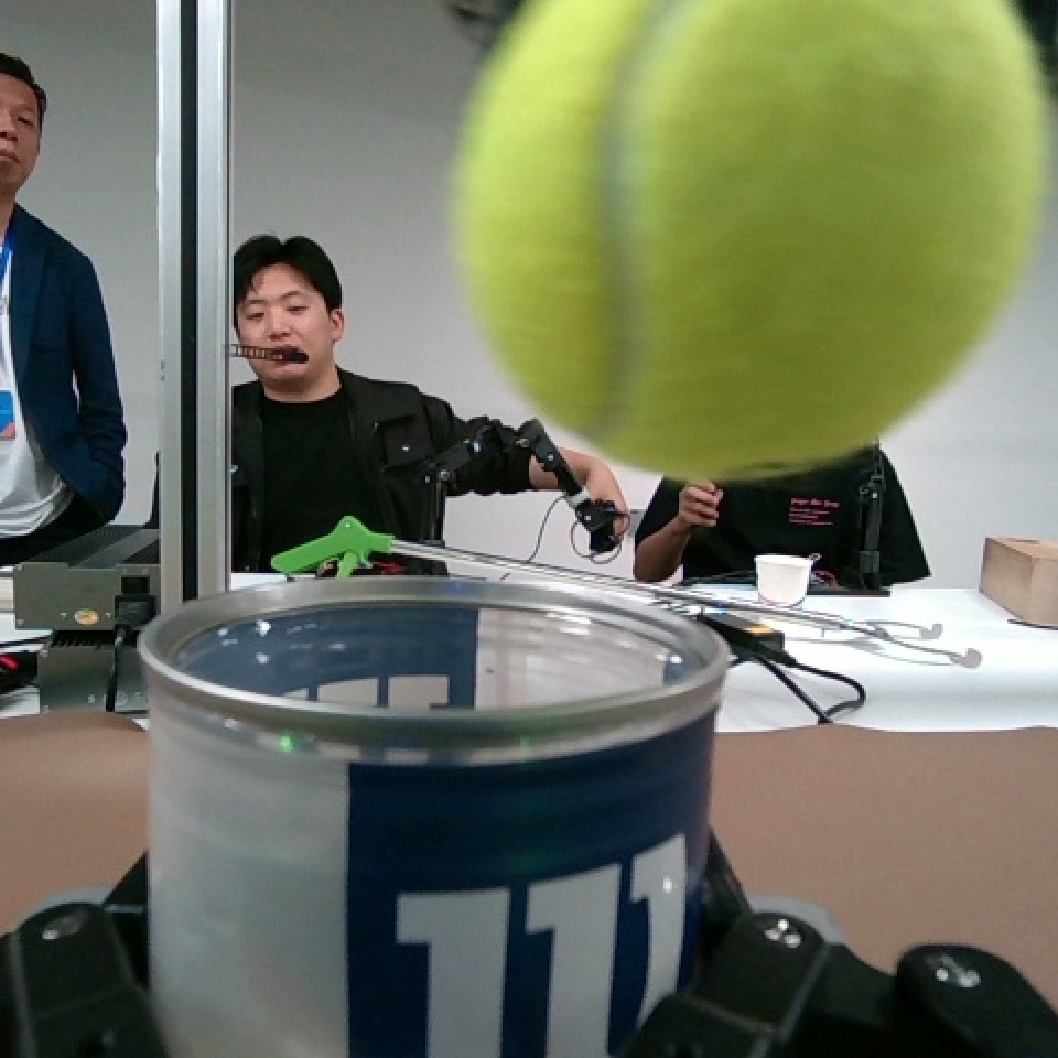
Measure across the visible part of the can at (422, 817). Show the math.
Physical size ≈ 7.0 cm
Endpoints: (150, 817), (706, 817)
Apparent size = 706 − 150 = 556 px
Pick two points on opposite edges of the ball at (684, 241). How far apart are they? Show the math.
Physical size ≈ 13.9 cm
Endpoints: (457, 241), (1034, 241)
Apparent size = 1034 − 457 = 577 px
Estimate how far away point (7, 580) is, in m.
1.11
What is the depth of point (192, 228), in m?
0.56
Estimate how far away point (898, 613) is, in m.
1.20
